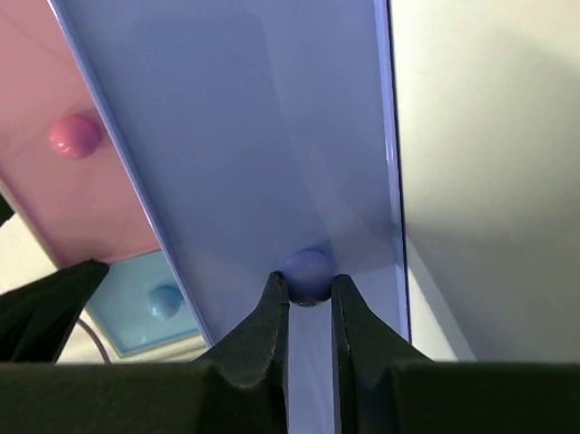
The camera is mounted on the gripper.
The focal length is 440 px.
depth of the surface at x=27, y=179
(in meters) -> About 0.216 m from the camera.
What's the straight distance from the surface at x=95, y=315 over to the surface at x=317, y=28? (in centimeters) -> I'd say 22.5 cm.
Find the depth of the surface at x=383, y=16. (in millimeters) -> Depth: 108 mm.
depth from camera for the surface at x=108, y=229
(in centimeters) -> Around 24.0 cm.
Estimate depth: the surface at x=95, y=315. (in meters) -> Looks like 0.267 m.
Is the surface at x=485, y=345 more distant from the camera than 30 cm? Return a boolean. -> False
